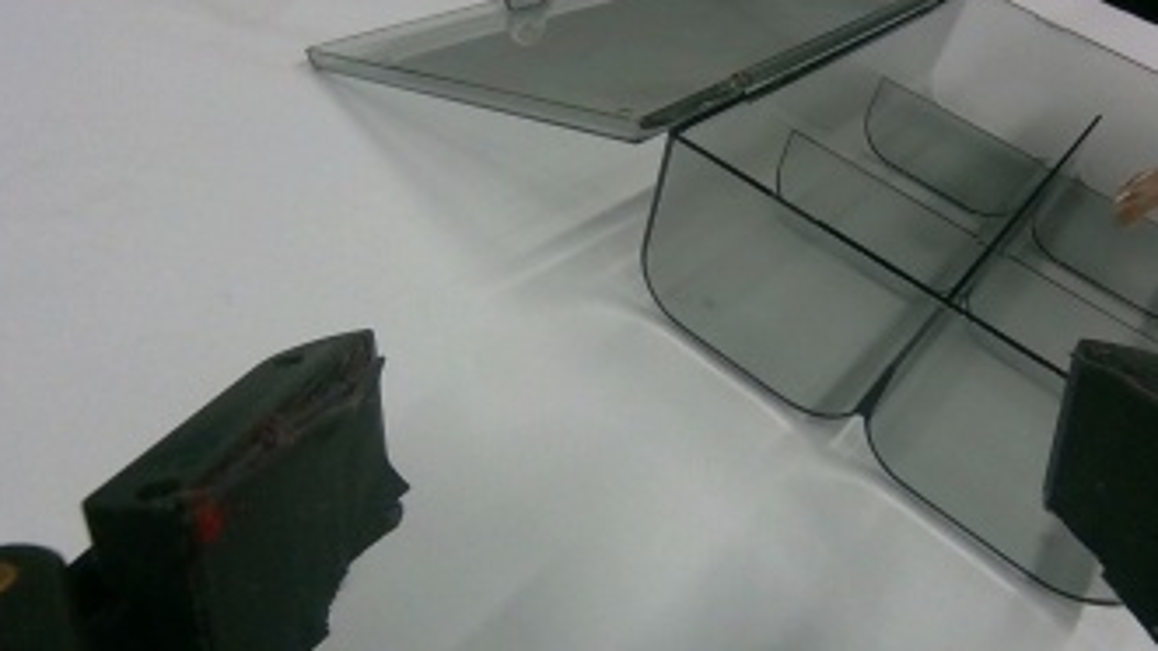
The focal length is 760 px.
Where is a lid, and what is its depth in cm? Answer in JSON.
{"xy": [491, 54], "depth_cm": 24.3}
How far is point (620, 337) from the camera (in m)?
0.173
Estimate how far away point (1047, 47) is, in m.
0.257
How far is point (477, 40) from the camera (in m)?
0.249
